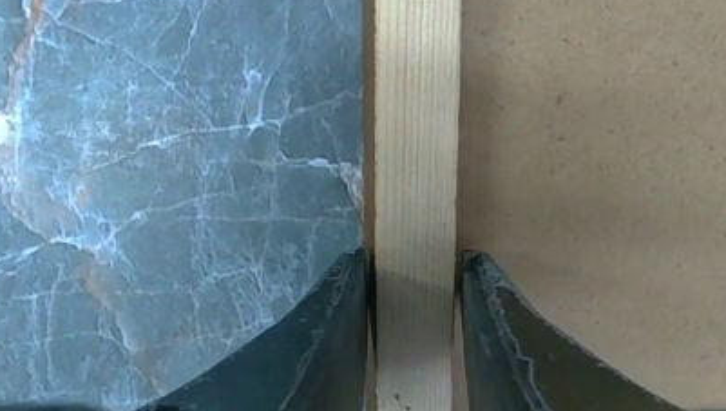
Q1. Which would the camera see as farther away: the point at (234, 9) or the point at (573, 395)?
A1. point at (234, 9)

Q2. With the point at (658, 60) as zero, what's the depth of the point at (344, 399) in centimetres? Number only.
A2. -3.8

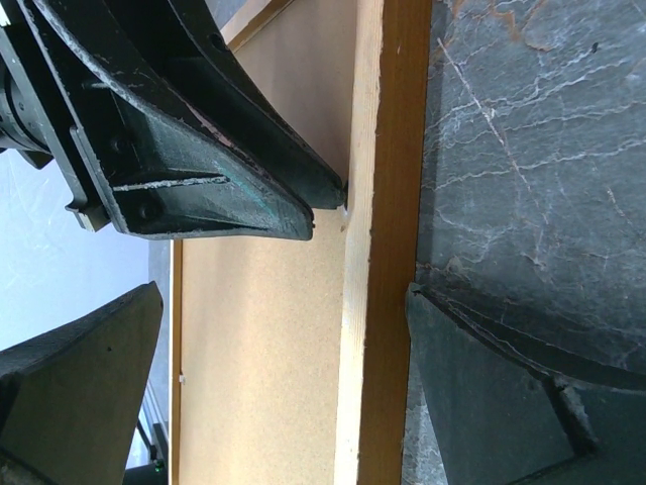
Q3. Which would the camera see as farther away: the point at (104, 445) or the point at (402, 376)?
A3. point at (402, 376)

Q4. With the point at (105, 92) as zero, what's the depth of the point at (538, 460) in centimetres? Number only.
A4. -7.8

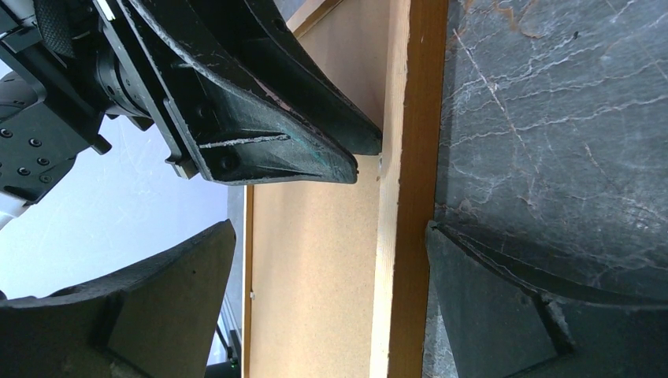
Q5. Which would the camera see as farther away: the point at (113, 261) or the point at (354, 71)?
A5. point at (113, 261)

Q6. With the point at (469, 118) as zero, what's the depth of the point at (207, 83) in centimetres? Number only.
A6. 2.2

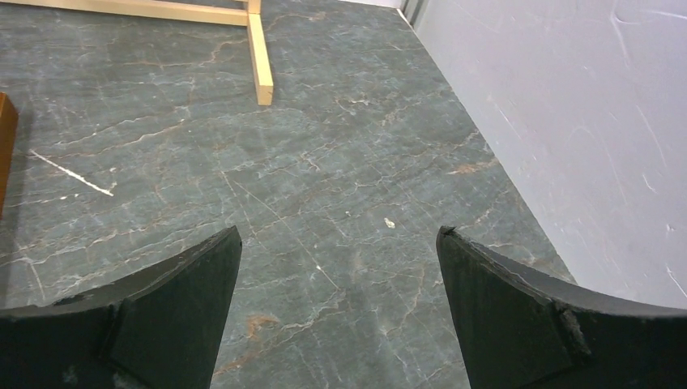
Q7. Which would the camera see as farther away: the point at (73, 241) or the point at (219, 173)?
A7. point at (219, 173)

